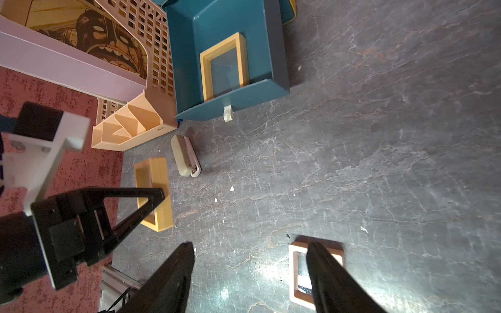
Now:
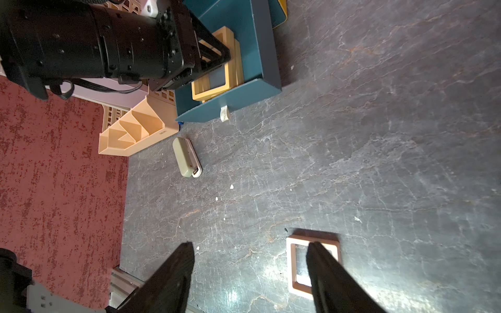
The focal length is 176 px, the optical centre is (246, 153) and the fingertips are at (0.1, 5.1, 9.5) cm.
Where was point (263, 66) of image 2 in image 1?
[273, 66]
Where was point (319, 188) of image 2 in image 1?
[324, 195]
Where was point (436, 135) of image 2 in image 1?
[449, 147]
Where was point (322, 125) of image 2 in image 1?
[329, 129]
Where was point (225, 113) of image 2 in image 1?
[229, 113]
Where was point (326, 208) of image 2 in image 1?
[331, 216]
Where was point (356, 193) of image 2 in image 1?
[362, 202]
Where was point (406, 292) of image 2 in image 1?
[412, 306]
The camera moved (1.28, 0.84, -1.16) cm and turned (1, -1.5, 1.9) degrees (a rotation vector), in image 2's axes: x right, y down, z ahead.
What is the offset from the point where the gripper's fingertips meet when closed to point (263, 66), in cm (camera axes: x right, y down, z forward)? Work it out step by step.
In image 1: (273, 66)
Lens distortion: small
Without the rotation = (273, 66) rotated by (-1, 1.5, -1.9) degrees = (275, 69)
Disparity in x = 275 - 263 = 12 px
Pixels from centre = 275 - 246 = 29 px
Depth = (focal length * move right - pixels from centre * move ahead) / disparity = (176 * 1.28 - 29 * (-1.16)) / 12 = (225.28 - (-33.64)) / 12 = 258.92 / 12 = 21.6 cm
Right of the camera: about 2.1 cm
Down from the camera: about -10.0 cm
From the fingertips = (right, down, depth) - fingertips = (2.1, -10.0, 21.6) - (0.1, 5.1, 9.5) = (2.0, -15.1, 12.1) cm
Would the fingertips close on that exact spot? no
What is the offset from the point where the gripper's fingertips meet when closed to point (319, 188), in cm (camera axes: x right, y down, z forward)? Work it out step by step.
In image 1: (324, 195)
Lens distortion: small
Without the rotation = (324, 195) rotated by (-1, 1.5, -1.9) degrees = (331, 196)
Disparity in x = 331 - 319 = 12 px
Pixels from centre = 331 - 246 = 85 px
Depth = (focal length * move right - pixels from centre * move ahead) / disparity = (176 * 1.28 - 85 * (-1.16)) / 12 = (225.28 - (-98.6)) / 12 = 323.88 / 12 = 27.0 cm
Right of the camera: about 11.2 cm
Down from the camera: about 5.0 cm
From the fingertips = (right, down, depth) - fingertips = (11.2, 5.0, 27.0) - (0.1, 5.1, 9.5) = (11.1, -0.1, 17.5) cm
Would the fingertips close on that exact spot? no
